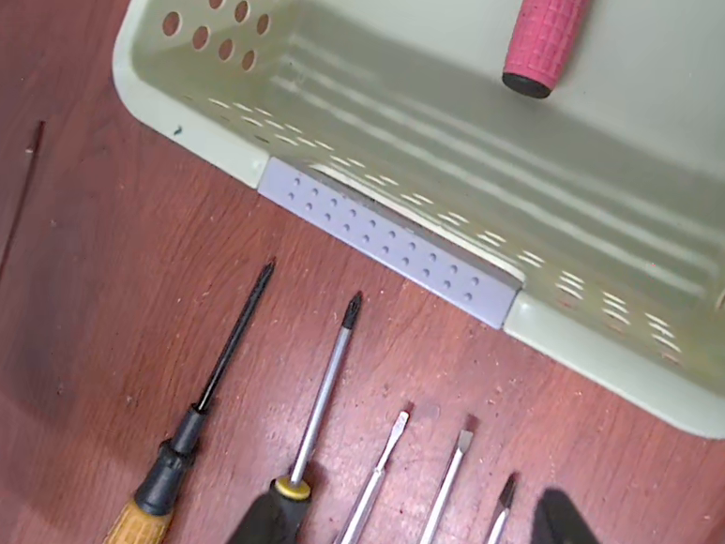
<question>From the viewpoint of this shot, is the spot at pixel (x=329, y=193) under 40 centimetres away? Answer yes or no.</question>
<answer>Yes</answer>
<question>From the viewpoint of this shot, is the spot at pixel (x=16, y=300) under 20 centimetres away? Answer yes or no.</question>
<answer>No</answer>
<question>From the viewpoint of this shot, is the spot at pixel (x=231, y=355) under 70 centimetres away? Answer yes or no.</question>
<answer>Yes</answer>
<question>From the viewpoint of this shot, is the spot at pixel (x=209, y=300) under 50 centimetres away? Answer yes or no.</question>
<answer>Yes</answer>
